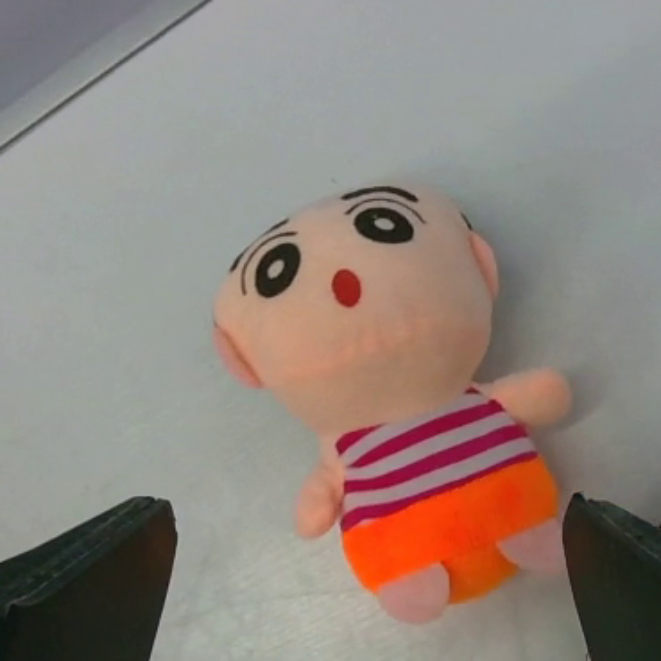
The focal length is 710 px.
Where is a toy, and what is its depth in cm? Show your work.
Location: (355, 310)
Endpoints: (319, 203), (490, 588)
Apparent span = sqrt((490 - 319)^2 + (588 - 203)^2) = 421 px
Actual span: about 16.0 cm
Depth = focal length * actual span / apparent span = 710 * 16.0 / 421 = 27.0 cm
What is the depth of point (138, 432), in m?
0.371
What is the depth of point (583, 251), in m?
0.324
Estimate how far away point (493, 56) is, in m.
0.349
